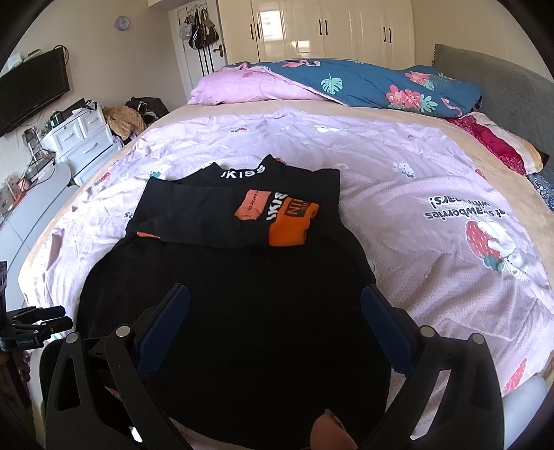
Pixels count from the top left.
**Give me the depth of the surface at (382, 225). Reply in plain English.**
0.293 metres or so.

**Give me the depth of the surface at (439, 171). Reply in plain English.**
0.388 metres or so.

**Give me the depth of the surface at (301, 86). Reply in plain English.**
0.936 metres or so.

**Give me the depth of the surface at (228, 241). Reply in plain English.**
0.288 metres or so.

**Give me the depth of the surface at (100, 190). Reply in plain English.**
0.481 metres or so.

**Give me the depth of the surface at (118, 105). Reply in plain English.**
1.553 metres or so.

